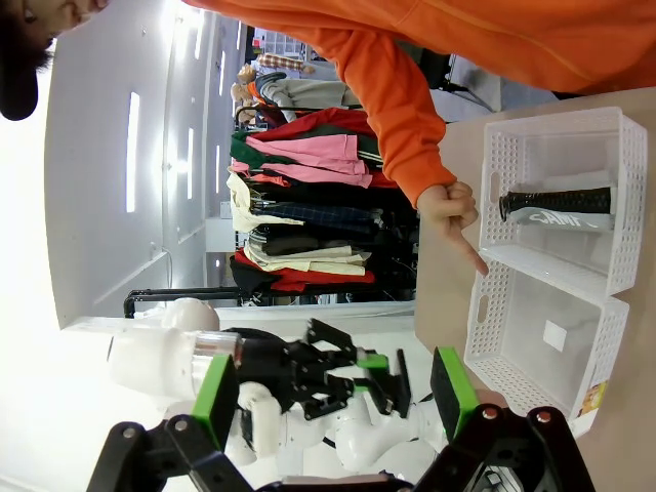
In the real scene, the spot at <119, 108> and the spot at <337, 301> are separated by 2.46 m, point to point.
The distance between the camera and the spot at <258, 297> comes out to 2.16 m.
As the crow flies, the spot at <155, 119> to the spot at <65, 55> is 2.05 m.
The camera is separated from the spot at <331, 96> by 3.21 m.
